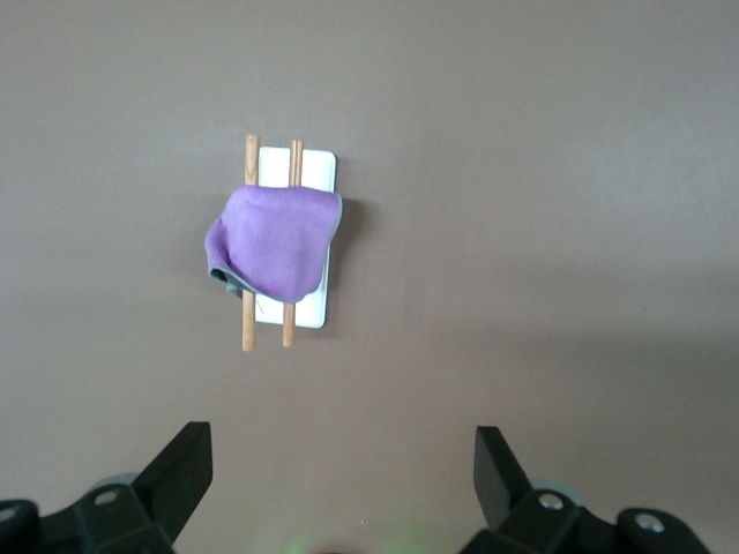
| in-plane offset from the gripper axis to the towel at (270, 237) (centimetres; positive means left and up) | [+10.3, +8.2] |
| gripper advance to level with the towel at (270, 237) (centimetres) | 33.9 |
